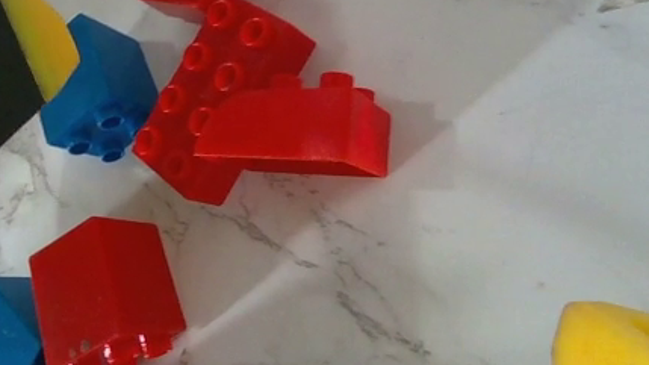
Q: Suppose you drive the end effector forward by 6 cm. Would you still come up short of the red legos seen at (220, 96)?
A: Yes
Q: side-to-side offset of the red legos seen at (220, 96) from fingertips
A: Left 0.014 m
